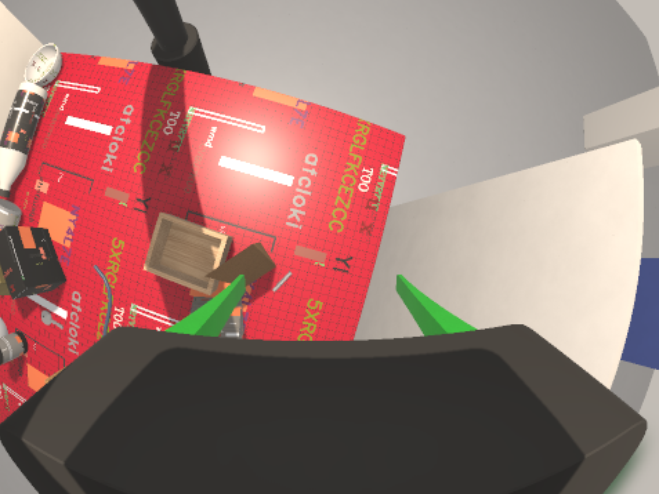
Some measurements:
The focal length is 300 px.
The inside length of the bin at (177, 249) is 9.0 cm.
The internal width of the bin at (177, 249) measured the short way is 7.0 cm.
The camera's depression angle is 79 deg.
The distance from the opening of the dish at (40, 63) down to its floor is 3.3 cm.
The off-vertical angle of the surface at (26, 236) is 0 deg.
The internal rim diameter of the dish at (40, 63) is 8.7 cm.
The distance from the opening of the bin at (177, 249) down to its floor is 4.7 cm.
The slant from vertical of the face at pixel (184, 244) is 90 deg.
